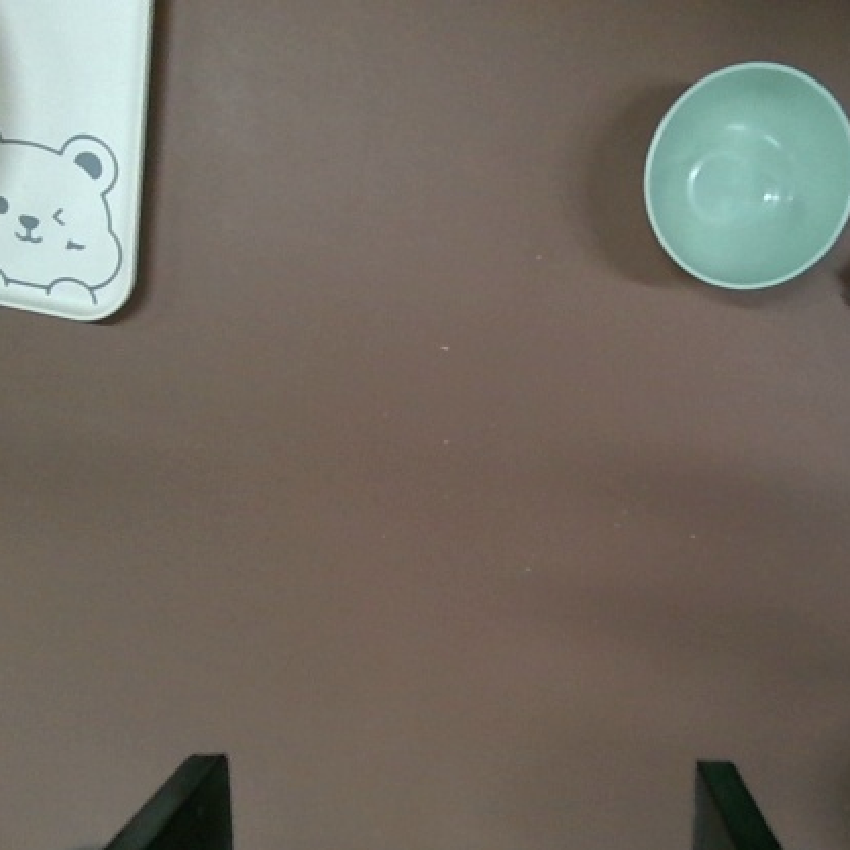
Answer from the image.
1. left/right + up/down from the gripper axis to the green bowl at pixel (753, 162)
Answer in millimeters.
right 156 millimeters and up 223 millimeters
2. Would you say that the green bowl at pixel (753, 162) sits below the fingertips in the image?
no
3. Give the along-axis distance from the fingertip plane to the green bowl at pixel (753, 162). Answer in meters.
about 0.341 meters
